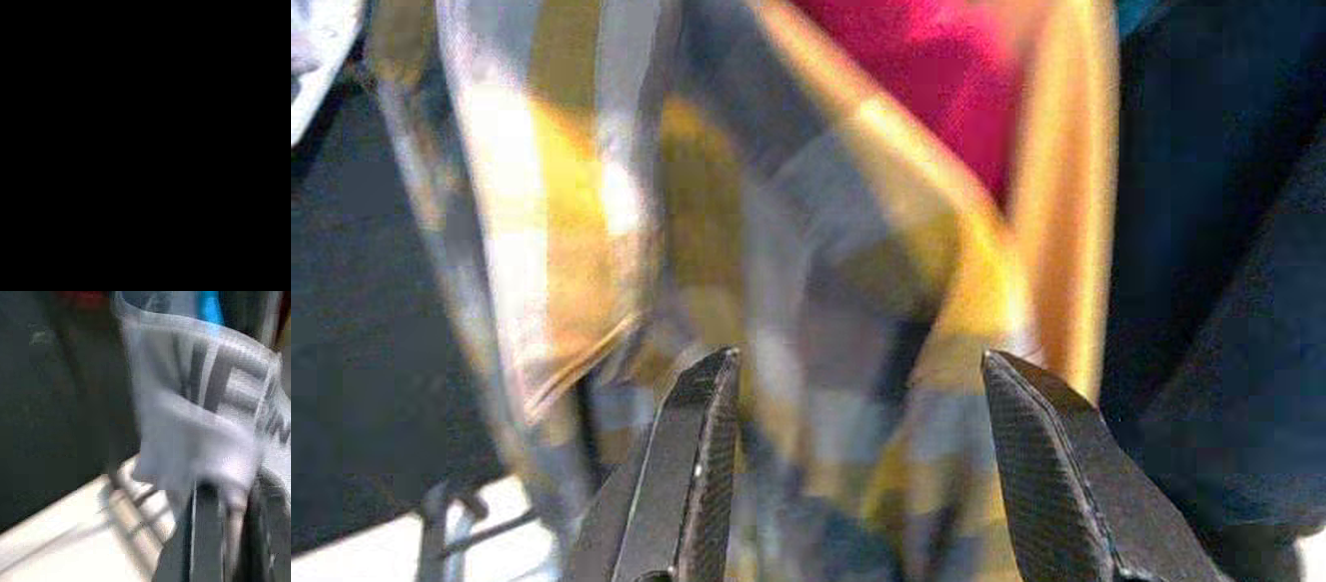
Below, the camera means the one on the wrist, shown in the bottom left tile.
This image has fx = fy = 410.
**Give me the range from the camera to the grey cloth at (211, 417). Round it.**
Approximately 9 cm.

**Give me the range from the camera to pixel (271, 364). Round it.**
Approximately 9 cm.

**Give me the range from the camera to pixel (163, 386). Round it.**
Approximately 11 cm.

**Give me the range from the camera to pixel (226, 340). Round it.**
Approximately 9 cm.

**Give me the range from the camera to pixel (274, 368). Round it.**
Approximately 9 cm.

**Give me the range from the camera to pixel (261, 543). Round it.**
Approximately 7 cm.

